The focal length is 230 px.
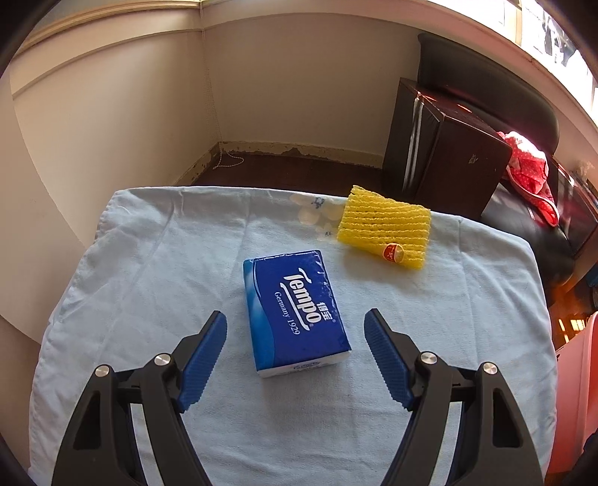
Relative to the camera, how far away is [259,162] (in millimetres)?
1198

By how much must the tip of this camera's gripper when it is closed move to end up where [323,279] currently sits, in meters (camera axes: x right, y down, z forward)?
(0.016, -0.019, 0.011)

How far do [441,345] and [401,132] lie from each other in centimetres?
79.0

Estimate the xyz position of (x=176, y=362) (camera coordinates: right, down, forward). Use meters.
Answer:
(-0.045, 0.040, 0.070)

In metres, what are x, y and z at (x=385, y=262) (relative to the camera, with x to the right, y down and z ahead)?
(0.074, 0.007, 0.181)

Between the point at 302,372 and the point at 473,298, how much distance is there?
0.519 feet

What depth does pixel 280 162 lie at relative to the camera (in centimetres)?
119.0

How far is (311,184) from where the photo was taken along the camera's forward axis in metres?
1.06

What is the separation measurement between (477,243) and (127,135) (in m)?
1.01

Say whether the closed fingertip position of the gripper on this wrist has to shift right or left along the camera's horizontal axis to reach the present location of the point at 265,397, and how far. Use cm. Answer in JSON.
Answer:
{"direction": "left", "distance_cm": 1.9}

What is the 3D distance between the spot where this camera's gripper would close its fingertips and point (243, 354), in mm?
47

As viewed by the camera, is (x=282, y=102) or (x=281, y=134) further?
(x=281, y=134)

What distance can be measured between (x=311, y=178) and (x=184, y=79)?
817mm

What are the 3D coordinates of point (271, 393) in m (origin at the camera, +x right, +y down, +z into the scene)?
(-0.015, 0.086, 0.123)

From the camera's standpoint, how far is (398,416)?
109mm

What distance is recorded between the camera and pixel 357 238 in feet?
0.58

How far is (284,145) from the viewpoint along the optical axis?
118.7 centimetres

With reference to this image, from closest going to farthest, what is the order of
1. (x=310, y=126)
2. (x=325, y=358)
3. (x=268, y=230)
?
(x=325, y=358) → (x=268, y=230) → (x=310, y=126)

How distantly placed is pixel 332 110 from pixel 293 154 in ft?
1.15

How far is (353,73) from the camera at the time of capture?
77.9 cm

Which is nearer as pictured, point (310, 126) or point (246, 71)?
point (246, 71)

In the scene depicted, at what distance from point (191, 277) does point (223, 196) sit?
0.09 metres

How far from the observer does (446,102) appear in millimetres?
429

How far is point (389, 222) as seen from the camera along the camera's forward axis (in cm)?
18.0

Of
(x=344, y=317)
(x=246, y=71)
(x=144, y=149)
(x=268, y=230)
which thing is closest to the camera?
(x=344, y=317)

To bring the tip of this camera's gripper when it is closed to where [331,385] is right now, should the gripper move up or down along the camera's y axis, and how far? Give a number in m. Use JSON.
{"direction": "down", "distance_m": 0.047}

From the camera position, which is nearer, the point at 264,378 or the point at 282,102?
the point at 264,378
